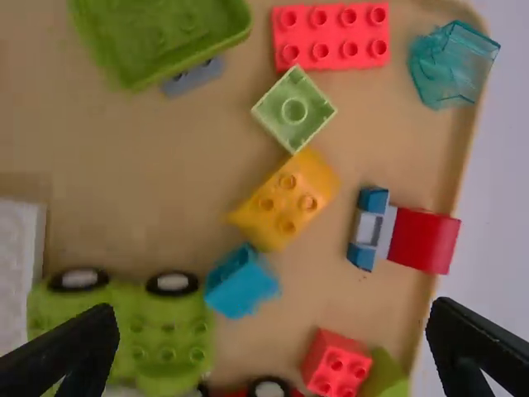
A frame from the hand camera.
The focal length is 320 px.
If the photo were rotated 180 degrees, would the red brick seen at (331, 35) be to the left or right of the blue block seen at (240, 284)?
Left
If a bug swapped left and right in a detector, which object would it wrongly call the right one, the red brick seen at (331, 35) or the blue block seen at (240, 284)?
The blue block
